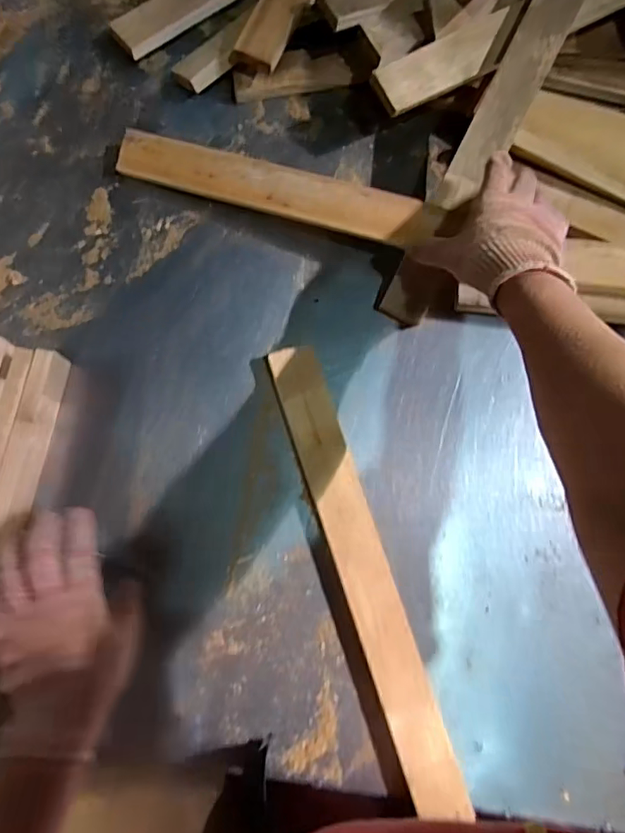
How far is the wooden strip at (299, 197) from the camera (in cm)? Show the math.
Opposite edges: (118, 150), (434, 229)
Physical size ≈ 36.6 cm
Size in pixels = sqrt((434 - 118)^2 + (229 - 150)^2) = 326 px
Focal length ≈ 520 px
Distance = focal length * physical size / size in pixels = 520 * 36.6 / 326 = 58.4 cm
